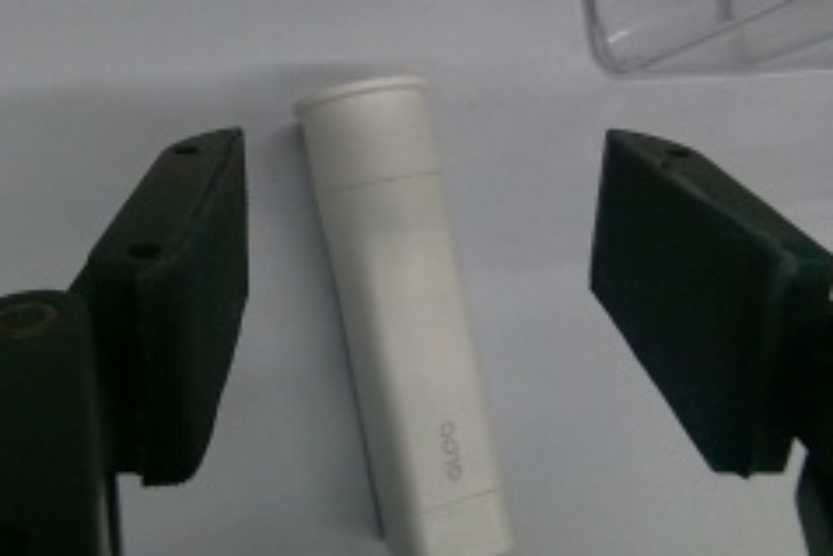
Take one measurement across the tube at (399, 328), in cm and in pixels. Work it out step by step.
Real size ≈ 2.5 cm
Endpoints: (343, 339), (466, 315)
Size in the image = √((466 − 343)² + (339 − 315)²) = 125 px
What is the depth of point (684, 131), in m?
0.19
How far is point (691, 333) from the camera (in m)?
0.09
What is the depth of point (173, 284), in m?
0.07
